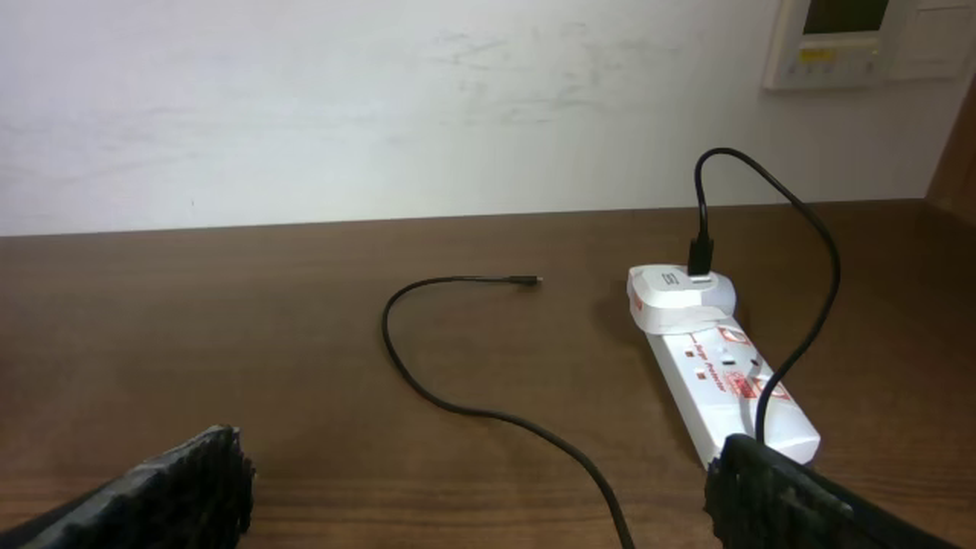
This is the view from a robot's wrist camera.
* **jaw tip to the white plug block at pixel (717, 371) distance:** 27.7cm
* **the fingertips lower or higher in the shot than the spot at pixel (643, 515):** higher
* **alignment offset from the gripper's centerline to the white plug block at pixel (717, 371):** 15.2cm right, 12.2cm down
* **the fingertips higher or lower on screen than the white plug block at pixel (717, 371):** lower
